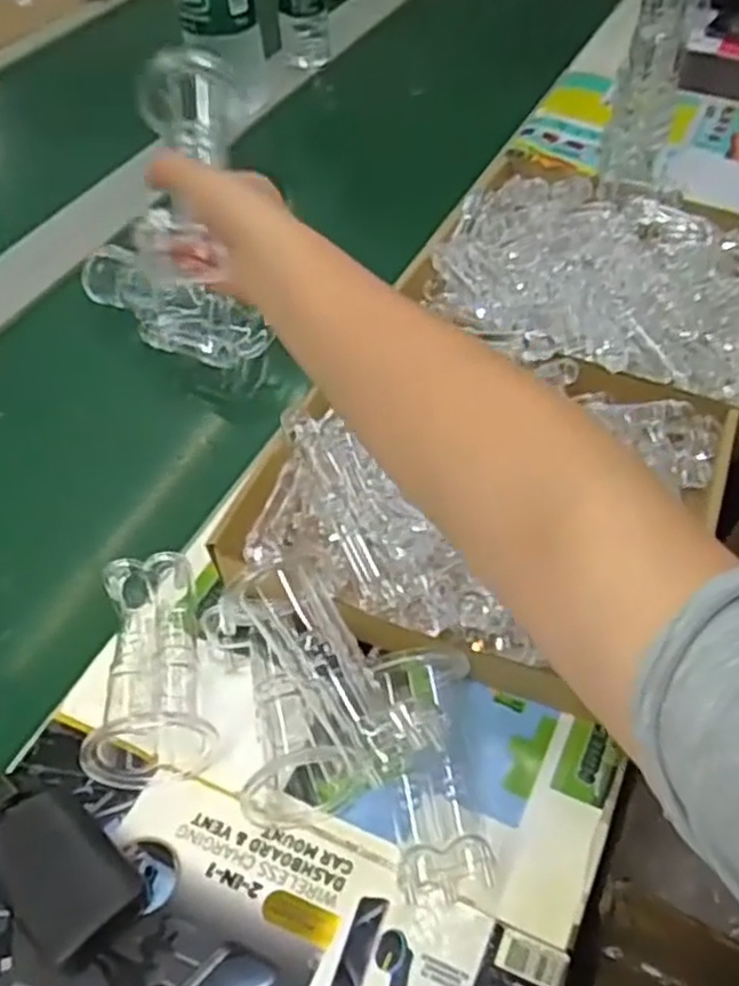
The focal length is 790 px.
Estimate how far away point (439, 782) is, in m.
0.423
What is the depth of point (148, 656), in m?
0.468
